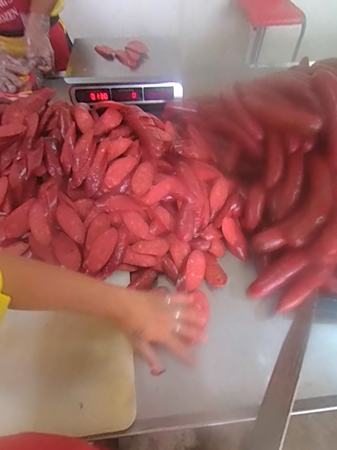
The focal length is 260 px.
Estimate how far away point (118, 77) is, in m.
0.815
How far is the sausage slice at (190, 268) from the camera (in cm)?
51.0
